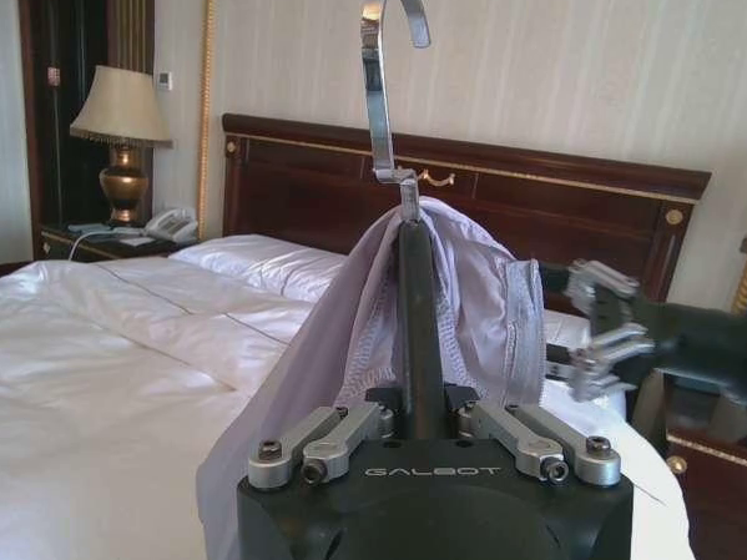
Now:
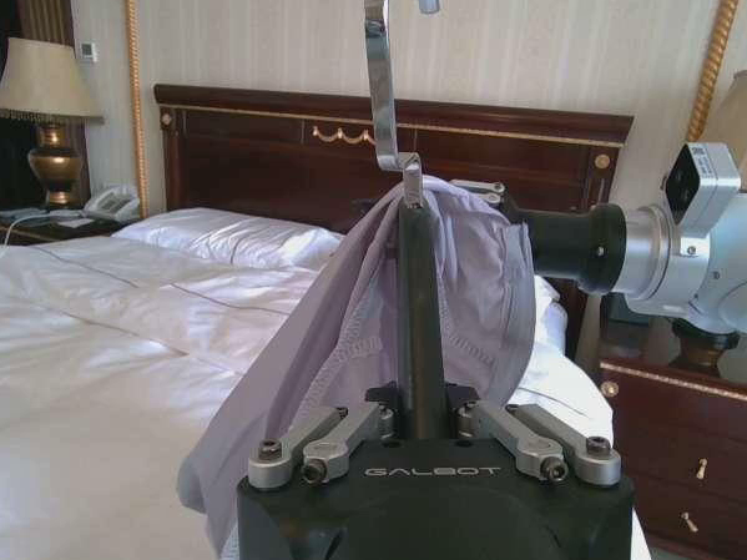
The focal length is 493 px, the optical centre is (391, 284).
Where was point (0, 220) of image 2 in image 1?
[68, 233]
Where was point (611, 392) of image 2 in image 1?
[679, 468]
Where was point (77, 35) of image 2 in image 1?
[157, 65]
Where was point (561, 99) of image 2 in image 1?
[632, 150]
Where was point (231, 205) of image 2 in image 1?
[285, 234]
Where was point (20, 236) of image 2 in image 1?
[84, 251]
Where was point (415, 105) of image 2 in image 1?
[477, 147]
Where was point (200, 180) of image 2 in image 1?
[257, 207]
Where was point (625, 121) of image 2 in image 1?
[701, 177]
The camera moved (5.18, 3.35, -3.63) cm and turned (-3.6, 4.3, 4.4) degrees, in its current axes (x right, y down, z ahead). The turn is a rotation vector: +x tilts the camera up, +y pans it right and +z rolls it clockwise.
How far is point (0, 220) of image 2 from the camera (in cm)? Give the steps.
In image 1: (68, 233)
Lens distortion: small
With the camera's turn undone = (68, 233) rotated by (3.6, -4.3, -4.4) degrees = (5, 226)
Parallax in y = 226 - 220 = 6 px, too small to triangulate
Estimated depth ~ 209.3 cm
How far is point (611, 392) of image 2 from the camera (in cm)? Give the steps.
In image 1: (679, 468)
Lens distortion: small
With the camera's turn undone = (679, 468) rotated by (3.6, -4.3, -4.4) degrees = (638, 407)
Parallax in x = 638 - 611 = 27 px
Pixels from centre = 638 - 391 = 247 px
Depth = (focal length * move right - pixels from centre * move ahead) / parallax = (493 * 5.18 - 247 * (-3.63)) / 27 = (2553.74 - (-896.61)) / 27 = 3450.35 / 27 = 127.8 cm
